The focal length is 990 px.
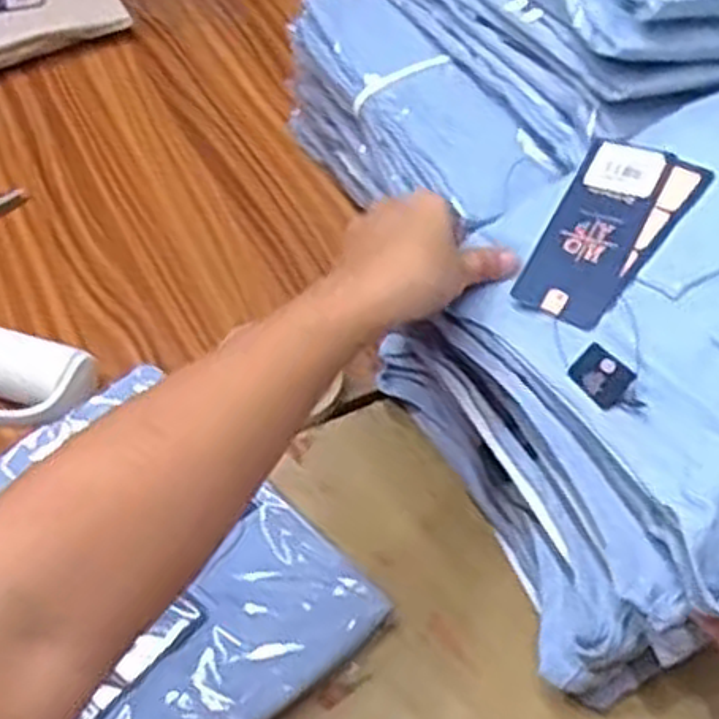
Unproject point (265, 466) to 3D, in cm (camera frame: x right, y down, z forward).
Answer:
(-3.7, 4.1, 38.7)

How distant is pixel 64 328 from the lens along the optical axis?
2.176ft

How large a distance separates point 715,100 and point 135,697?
1.414ft

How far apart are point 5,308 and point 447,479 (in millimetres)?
332

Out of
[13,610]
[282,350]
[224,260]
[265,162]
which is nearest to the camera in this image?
[13,610]

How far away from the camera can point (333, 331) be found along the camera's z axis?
39.6 cm

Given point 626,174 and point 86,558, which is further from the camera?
point 626,174

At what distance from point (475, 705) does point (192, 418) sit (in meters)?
0.236

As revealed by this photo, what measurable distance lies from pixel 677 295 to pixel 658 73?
13.6 centimetres

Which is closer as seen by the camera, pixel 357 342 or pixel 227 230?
pixel 357 342

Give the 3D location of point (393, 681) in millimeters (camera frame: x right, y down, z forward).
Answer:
(16, 157, 497)

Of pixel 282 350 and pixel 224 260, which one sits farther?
pixel 224 260

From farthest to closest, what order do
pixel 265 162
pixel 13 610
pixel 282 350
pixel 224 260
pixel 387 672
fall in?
pixel 265 162
pixel 224 260
pixel 387 672
pixel 282 350
pixel 13 610

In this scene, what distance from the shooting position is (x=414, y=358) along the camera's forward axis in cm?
58.0

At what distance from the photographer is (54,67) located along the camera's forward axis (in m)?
0.855

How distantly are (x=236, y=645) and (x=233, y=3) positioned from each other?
0.654 m

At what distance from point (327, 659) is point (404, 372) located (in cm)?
17.5

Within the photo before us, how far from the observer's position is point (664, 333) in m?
0.462

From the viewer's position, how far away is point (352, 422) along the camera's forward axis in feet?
1.951

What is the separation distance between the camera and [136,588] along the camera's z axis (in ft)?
1.092

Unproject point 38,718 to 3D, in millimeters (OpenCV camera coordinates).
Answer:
(-97, 108, 300)

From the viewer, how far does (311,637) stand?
1.603ft

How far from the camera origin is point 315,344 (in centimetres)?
39.1
